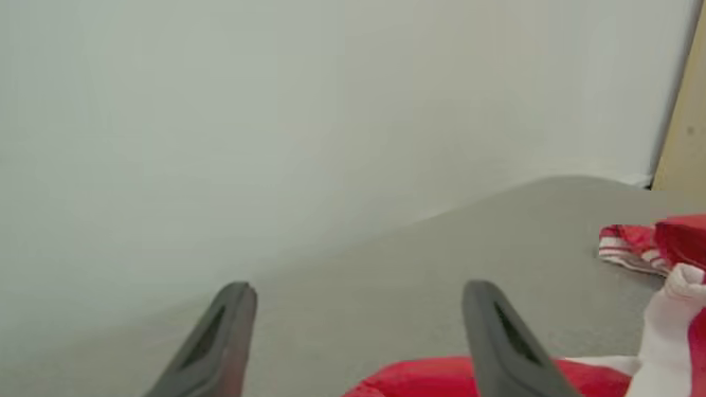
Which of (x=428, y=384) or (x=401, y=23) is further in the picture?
(x=401, y=23)

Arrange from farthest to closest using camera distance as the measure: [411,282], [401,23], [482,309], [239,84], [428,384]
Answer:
[401,23]
[239,84]
[411,282]
[428,384]
[482,309]

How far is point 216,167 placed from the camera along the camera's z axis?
0.648 meters

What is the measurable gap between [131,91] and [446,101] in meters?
0.479

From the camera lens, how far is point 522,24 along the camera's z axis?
2.954 feet

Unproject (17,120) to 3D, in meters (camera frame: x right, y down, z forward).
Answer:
(-0.329, -0.077, 0.509)

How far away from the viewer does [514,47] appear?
90.4 centimetres

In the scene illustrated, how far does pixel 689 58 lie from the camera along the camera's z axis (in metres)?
1.228

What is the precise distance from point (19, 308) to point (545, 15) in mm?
899

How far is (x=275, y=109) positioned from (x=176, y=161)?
0.142 metres

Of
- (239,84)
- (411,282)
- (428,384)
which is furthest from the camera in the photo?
(239,84)

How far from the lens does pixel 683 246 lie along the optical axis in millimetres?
355

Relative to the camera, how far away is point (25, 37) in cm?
49.7

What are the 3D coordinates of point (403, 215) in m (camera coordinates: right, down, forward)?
(0.083, 0.030, 0.857)

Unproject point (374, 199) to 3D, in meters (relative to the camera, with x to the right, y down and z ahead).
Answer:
(0.033, 0.004, 0.818)

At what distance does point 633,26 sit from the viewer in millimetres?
1096

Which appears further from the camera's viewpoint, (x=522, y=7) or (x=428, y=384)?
(x=522, y=7)

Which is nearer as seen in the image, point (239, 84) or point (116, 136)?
point (116, 136)

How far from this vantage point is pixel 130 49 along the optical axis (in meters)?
0.555

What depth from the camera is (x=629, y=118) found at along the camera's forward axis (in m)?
1.210

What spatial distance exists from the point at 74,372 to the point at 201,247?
340 mm

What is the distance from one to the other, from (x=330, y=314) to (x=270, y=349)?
5.9cm

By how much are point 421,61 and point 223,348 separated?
75.6cm
